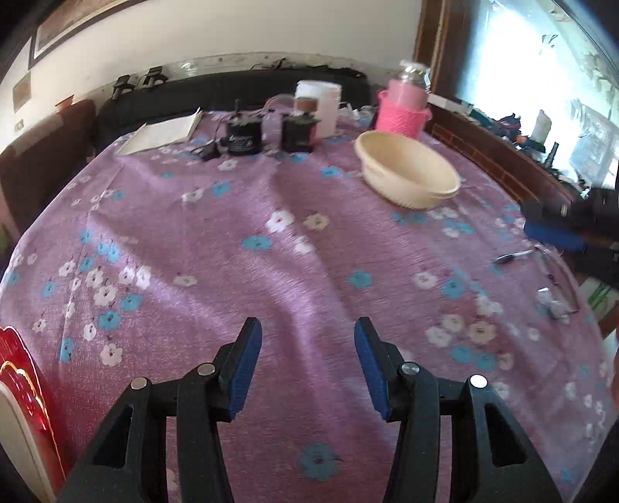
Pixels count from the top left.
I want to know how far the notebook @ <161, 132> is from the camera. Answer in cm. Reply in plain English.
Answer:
41.3 centimeters from the camera.
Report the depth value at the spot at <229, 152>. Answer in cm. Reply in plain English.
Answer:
33.3 centimeters.
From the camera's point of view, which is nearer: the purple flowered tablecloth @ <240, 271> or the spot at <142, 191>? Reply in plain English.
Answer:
The closer one is the purple flowered tablecloth @ <240, 271>.
